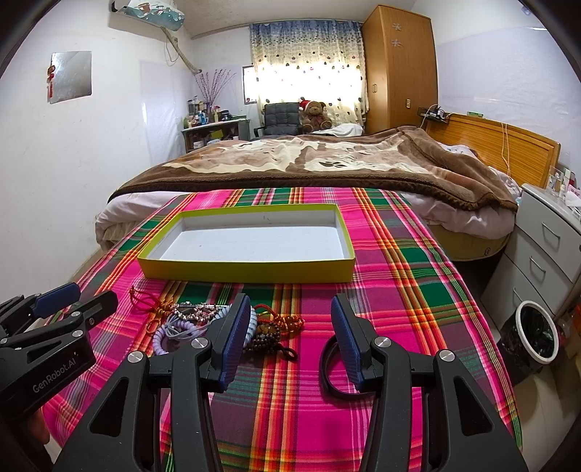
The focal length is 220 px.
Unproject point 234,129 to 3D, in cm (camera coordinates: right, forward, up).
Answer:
(-65.3, 235.0, 136.1)

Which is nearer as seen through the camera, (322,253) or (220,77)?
(322,253)

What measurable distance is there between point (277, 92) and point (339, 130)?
902mm

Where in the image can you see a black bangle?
[328, 366]

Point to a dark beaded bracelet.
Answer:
(267, 335)

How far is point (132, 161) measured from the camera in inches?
57.41

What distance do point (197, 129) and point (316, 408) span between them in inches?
108.99

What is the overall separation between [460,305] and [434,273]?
0.060 meters

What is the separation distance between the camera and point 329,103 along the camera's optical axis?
227.4 cm

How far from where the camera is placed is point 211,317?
0.209 m

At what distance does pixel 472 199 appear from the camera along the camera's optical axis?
564 mm

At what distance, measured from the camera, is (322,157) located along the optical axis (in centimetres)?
107.9

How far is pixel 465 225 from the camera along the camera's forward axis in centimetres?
56.6

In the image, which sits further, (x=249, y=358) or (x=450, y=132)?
(x=450, y=132)

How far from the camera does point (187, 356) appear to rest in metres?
0.066

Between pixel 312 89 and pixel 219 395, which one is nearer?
pixel 219 395

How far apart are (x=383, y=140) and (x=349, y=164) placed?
81.0cm

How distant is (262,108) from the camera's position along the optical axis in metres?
2.366

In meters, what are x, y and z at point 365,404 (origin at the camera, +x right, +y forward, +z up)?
(0.057, 0.129, -0.121)
